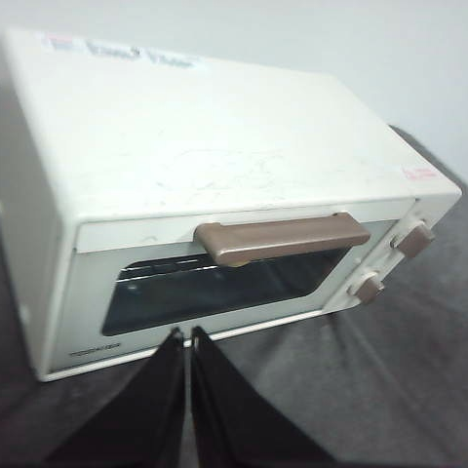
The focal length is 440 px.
(1) Based on the hand-eye camera, up or down to aim at the oven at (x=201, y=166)?
Solution: up
(2) Estimate how far the oven sits to the left or right of the gripper tips.
Solution: right: 0.9 cm
